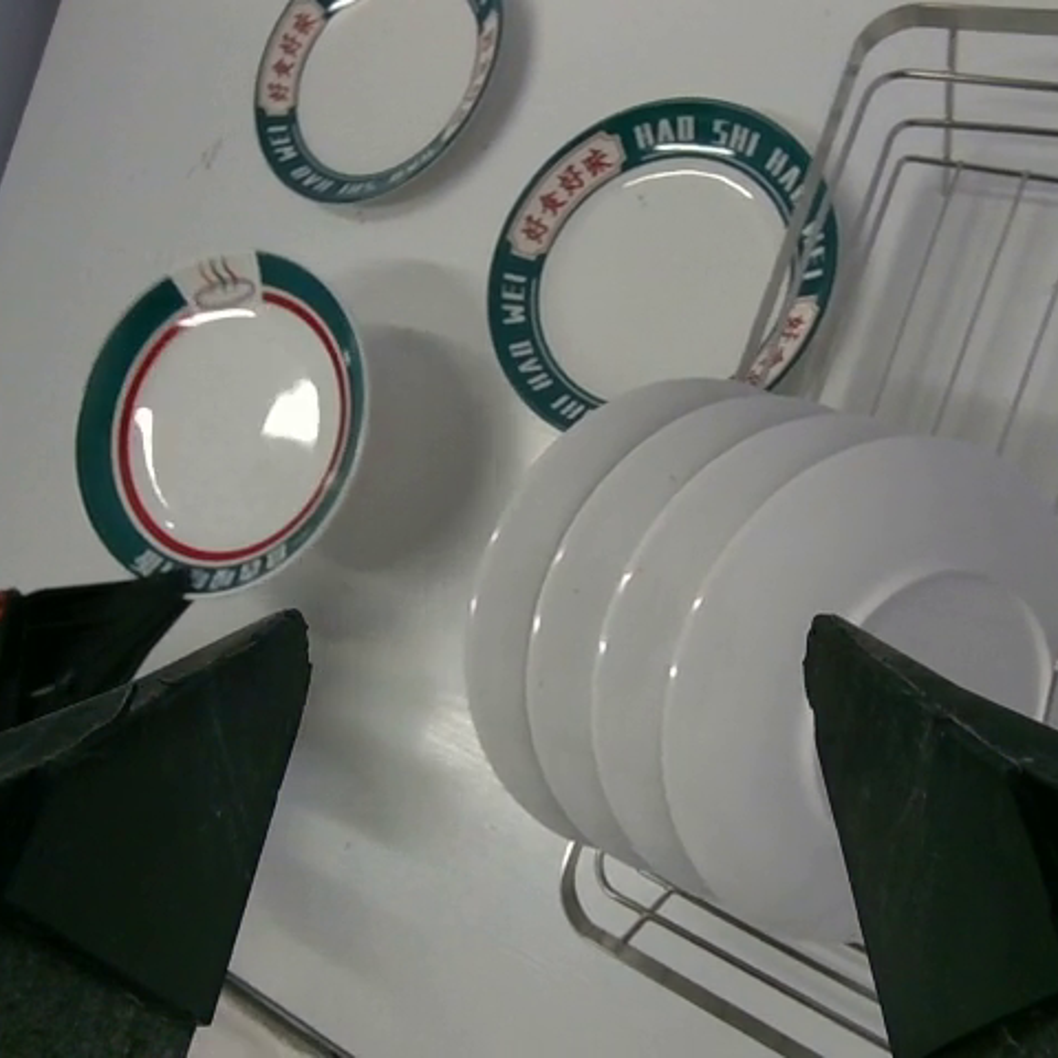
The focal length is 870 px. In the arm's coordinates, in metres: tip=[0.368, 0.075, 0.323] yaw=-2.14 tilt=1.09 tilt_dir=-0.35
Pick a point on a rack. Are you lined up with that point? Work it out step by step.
Rack: pixel (1054, 303)
Spot straight below the gripper: (747, 654)
Gap right in the image ≈ 0.115 m
Gap up in the image ≈ 0.165 m
Image right, in the arm's axes = (cos(yaw), sin(yaw)) = (cos(-2.14), sin(-2.14)) = (-0.539, -0.842)
Image up, in the arm's axes = (-sin(yaw), cos(yaw)) = (0.842, -0.539)
Move = gap right × image right + gap up × image up = 0.115 × (-0.539, -0.842) + 0.165 × (0.842, -0.539) = (0.077, -0.186) m
New position = tip + move = (0.368, 0.075) + (0.077, -0.186) = (0.445, -0.111) m
Length of the move = √(0.077² + (-0.186)²) = 0.201 m
Lined up (within 0.02 m)? 0.201 ≥ 0.02, so no
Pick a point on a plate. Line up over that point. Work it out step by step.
Plate: pixel (221, 419)
Spot straight below the gripper: (747, 654)
Gap right in the image ≈ -0.325 m
Gap up in the image ≈ 0.139 m
Image right, in the arm's axes = (cos(yaw), sin(yaw)) = (cos(-2.14), sin(-2.14)) = (-0.539, -0.842)
Image up, in the arm's axes = (-sin(yaw), cos(yaw)) = (0.842, -0.539)
Move = gap right × image right + gap up × image up = -0.325 × (-0.539, -0.842) + 0.139 × (0.842, -0.539) = (0.292, 0.199) m
New position = tip + move = (0.368, 0.075) + (0.292, 0.199) = (0.660, 0.274) m
Length of the move = √(0.292² + 0.199²) = 0.353 m
Lined up already (within 0.02 m)? 0.353 ≥ 0.02, so no
